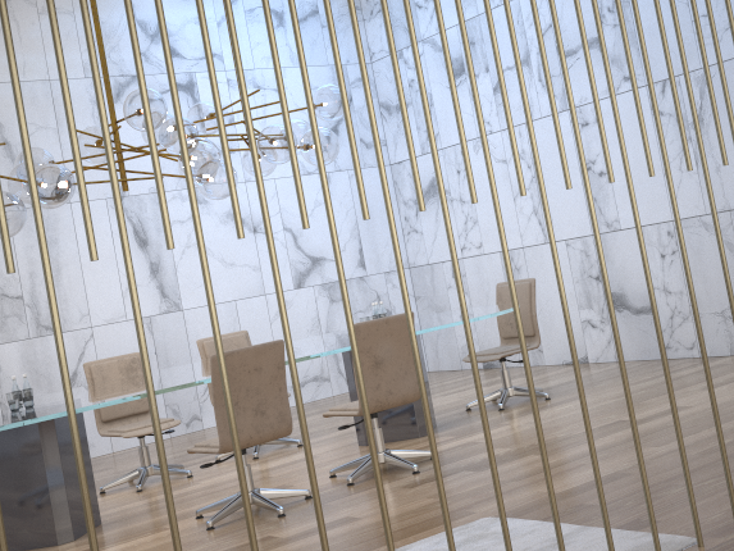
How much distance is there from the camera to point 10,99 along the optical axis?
11.0 m

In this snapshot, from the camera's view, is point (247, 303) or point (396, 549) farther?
point (247, 303)

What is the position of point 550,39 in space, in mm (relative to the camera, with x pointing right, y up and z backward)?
(1810, 2335, -11122)

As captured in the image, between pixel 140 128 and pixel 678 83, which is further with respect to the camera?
pixel 678 83

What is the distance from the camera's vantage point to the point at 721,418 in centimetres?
715

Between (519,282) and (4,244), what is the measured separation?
23.1 feet

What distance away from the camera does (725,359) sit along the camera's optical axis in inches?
387

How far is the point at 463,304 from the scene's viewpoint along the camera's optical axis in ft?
13.0

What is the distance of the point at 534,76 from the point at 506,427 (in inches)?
173

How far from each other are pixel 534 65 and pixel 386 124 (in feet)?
8.55

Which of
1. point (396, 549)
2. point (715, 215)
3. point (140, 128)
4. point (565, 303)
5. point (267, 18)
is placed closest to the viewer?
point (267, 18)

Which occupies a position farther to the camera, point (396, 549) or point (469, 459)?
point (469, 459)

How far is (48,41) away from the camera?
1127 centimetres

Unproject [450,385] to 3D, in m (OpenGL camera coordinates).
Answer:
(0.86, -1.12, -11.75)

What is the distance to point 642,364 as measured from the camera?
34.5 ft

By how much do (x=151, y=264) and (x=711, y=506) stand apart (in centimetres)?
765

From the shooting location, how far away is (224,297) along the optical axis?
39.7 feet

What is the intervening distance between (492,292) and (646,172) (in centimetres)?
258

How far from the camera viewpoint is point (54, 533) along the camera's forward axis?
700cm

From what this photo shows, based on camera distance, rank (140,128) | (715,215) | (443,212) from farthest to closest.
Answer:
1. (140,128)
2. (715,215)
3. (443,212)

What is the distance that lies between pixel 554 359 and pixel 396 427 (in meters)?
3.59

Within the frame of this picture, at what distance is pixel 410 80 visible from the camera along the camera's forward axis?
12977 millimetres

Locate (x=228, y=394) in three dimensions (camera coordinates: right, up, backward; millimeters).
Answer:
(-413, -353, -3416)
